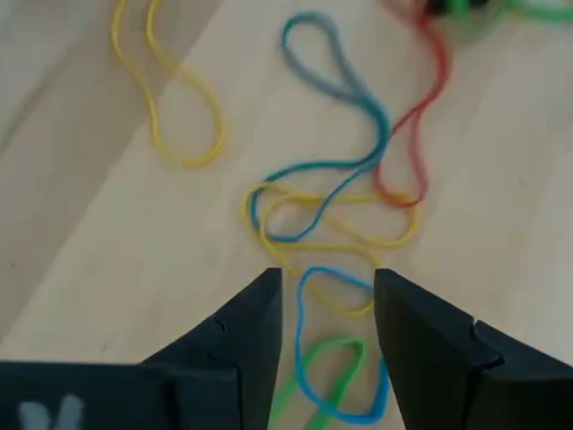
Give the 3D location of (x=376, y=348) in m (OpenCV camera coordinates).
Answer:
(0.040, 0.059, 0.170)

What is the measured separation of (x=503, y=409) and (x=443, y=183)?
151mm

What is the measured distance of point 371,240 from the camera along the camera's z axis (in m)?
0.179

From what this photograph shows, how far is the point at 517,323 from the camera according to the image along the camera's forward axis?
17.9 cm

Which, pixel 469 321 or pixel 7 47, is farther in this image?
pixel 7 47

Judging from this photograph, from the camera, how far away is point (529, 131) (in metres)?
0.198

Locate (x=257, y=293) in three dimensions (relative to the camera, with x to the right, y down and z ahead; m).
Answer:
(-0.007, 0.018, 0.087)

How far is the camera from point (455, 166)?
190mm

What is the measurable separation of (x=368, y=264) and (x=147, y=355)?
0.103m

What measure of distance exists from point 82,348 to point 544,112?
0.813 feet

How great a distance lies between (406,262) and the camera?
178mm

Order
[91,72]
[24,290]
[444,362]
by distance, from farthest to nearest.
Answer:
[91,72], [24,290], [444,362]

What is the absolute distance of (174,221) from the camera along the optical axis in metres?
0.171

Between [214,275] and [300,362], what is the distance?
53 millimetres

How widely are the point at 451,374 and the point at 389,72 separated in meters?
0.167

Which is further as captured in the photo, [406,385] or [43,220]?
[43,220]

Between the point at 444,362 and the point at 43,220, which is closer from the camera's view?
the point at 444,362

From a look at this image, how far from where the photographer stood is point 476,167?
0.627ft

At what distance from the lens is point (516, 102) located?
20.0 cm

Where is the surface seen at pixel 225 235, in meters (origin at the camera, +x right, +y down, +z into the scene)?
(-0.027, 0.009, 0.172)

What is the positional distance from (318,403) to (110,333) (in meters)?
0.092

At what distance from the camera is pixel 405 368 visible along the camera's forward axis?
83 millimetres

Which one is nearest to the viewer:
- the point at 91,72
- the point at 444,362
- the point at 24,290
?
the point at 444,362
